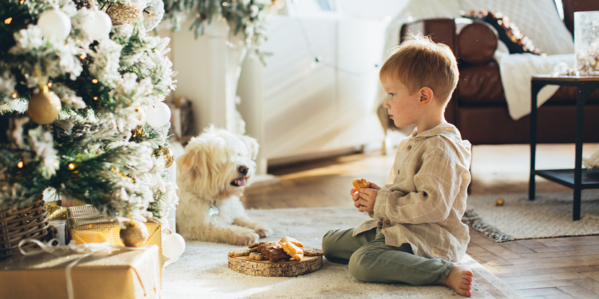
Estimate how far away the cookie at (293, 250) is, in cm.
149.0
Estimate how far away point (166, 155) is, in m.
1.530
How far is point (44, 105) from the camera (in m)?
1.046
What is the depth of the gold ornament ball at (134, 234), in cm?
120.5
